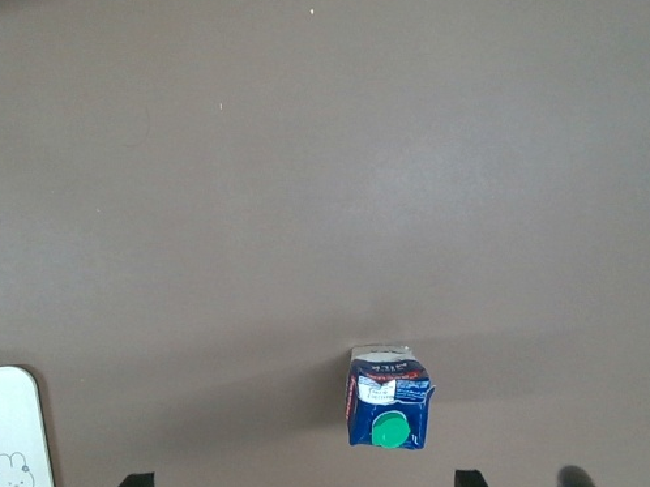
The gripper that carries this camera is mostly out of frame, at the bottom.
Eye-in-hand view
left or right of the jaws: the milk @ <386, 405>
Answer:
right
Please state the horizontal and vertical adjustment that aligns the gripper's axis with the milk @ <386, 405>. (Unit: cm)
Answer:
right by 5.5 cm / down by 6.7 cm
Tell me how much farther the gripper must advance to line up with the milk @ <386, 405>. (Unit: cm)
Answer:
26.8 cm
